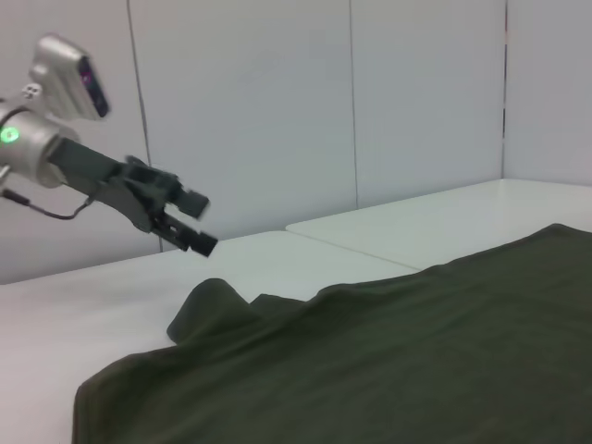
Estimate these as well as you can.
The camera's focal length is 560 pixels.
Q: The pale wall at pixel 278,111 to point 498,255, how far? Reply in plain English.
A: About 42.3 cm, straight-line.
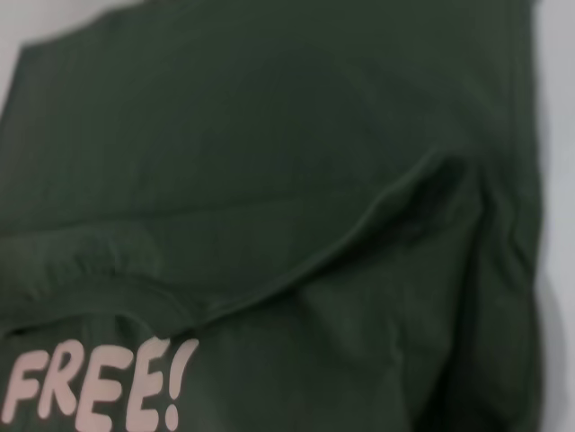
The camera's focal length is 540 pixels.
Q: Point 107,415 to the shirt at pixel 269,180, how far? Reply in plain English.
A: About 17.2 cm, straight-line.
